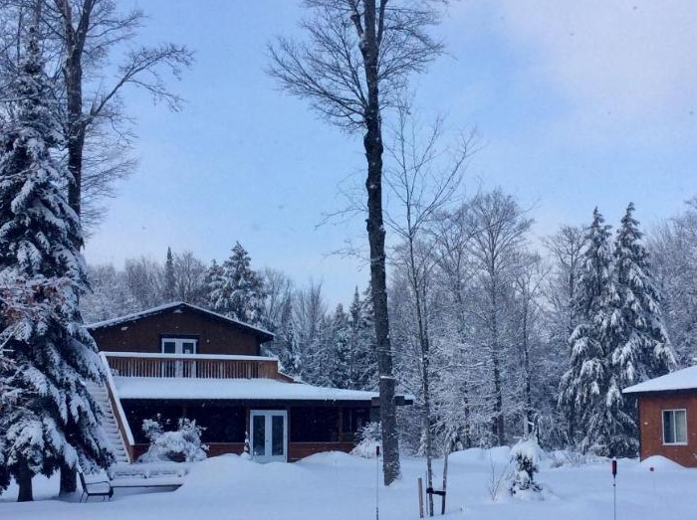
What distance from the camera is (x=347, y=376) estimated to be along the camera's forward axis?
48.4 metres

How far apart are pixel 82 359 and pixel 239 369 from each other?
12.3m

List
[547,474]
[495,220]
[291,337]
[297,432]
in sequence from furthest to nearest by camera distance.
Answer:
[291,337] > [495,220] > [297,432] > [547,474]

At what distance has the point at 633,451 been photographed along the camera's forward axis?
1269 inches

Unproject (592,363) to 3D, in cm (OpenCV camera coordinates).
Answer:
(1081, 458, 3316)

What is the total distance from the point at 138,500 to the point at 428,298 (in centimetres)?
2396

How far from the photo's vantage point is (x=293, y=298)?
214ft

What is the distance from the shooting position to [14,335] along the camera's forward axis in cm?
1484

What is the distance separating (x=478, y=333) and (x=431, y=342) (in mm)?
4482

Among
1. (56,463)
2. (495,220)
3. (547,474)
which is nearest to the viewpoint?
(56,463)

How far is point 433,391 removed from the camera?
102 feet

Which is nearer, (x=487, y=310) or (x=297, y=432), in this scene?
(x=297, y=432)

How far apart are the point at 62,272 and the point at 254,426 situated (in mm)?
12688

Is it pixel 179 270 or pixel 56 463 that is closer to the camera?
pixel 56 463

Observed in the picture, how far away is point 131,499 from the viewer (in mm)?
15596

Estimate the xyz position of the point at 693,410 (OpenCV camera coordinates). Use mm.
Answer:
(11629, 5060, 24980)

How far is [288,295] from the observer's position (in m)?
63.7

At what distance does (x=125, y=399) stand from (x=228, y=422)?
4.52 m

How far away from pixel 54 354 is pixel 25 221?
2.78 m

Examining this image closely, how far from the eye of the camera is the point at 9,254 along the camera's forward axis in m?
16.0

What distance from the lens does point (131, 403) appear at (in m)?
24.6

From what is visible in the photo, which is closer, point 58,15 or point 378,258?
point 378,258

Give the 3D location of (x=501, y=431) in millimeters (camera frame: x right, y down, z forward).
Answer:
(7412, 8309, 36363)
